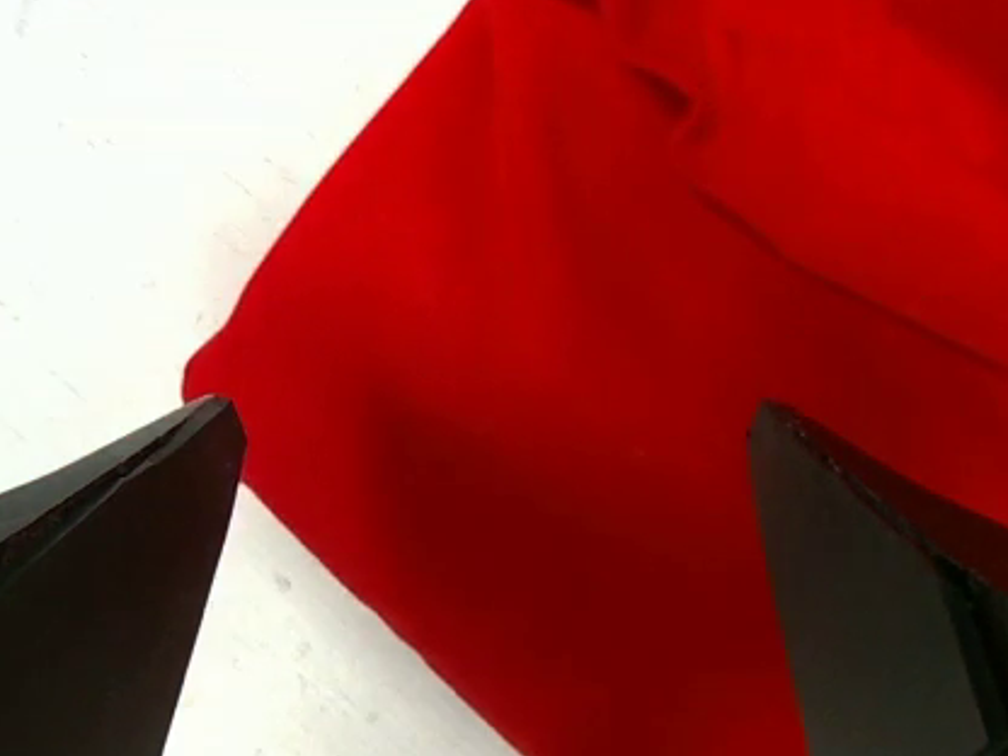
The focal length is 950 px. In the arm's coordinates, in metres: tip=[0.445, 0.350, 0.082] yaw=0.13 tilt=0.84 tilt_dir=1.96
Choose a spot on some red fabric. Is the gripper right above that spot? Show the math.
Red fabric: at (868, 93)
Where the gripper would land: (576, 373)
Error right in the picture ≈ 0.057 m
Error up in the picture ≈ 0.058 m
Picture right, in the arm's axes = (cos(yaw), sin(yaw)) = (cos(0.13), sin(0.13)) = (0.992, 0.130)
Picture up, in the arm's axes = (-sin(yaw), cos(yaw)) = (-0.130, 0.992)
Move = error right * picture right + error up * picture up = 0.057 * (0.992, 0.130) + 0.058 * (-0.130, 0.992) = (0.049, 0.065) m
Goal = tip + move = (0.445, 0.350) + (0.049, 0.065) = (0.494, 0.415) m
Distance to move = sqrt(0.049^2 + 0.065^2) = 0.081 m
Lined up (within 0.02 m)? 0.081 >= 0.02, so no
